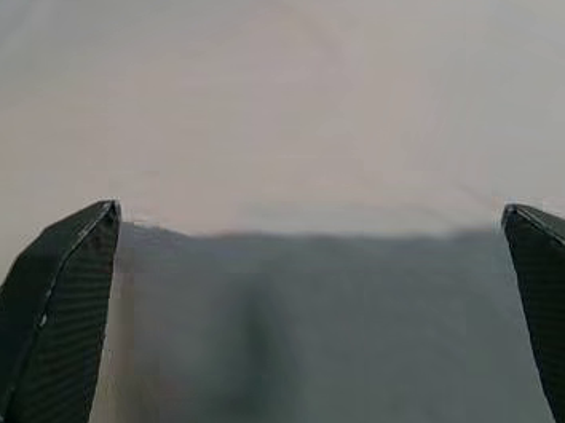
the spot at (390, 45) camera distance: 51.1 cm
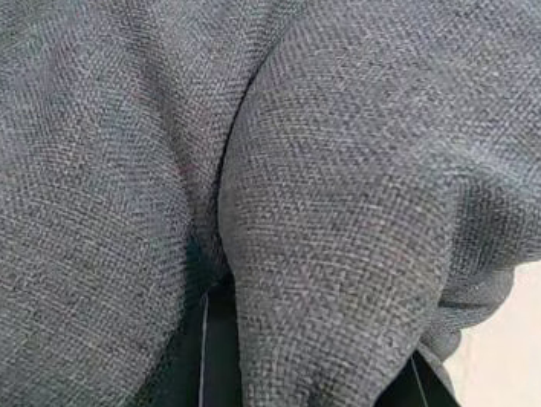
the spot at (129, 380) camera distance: 8.6 cm
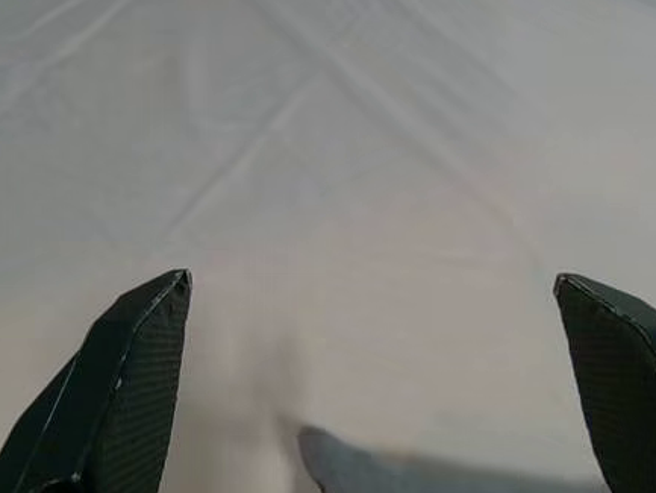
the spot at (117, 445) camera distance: 7.7 cm
